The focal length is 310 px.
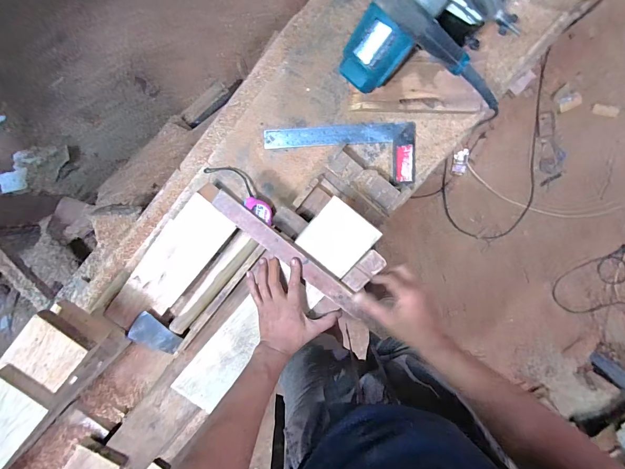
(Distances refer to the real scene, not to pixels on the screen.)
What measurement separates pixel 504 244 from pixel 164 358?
1.34 m

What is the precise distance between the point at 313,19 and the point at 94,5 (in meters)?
1.47

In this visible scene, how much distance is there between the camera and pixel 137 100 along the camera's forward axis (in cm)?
148.1

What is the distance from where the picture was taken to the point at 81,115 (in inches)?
56.69

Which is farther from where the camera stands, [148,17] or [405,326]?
[148,17]

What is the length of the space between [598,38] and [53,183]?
8.209ft

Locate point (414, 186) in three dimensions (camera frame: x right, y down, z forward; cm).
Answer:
(21.4, -10.0, 64.5)

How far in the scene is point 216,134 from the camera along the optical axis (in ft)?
2.14

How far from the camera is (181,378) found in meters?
0.64

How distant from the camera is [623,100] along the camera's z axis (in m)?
1.28

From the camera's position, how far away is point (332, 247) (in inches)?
21.37

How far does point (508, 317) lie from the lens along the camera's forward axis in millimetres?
1351

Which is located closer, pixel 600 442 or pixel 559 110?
pixel 600 442

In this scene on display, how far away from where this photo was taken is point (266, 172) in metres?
0.65

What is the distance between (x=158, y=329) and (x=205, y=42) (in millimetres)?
1386

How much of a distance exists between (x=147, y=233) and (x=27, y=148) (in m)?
1.35

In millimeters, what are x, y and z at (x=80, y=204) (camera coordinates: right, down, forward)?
(-872, -112, 1155)

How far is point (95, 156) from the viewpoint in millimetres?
1500

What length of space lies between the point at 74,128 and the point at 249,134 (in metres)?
1.31

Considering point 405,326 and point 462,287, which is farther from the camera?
point 462,287

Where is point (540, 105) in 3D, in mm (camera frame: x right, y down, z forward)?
(930, -525, 1252)

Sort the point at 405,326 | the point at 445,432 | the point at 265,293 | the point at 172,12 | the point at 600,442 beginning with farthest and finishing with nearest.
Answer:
the point at 172,12
the point at 600,442
the point at 265,293
the point at 405,326
the point at 445,432

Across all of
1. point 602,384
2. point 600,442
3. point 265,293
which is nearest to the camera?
point 265,293
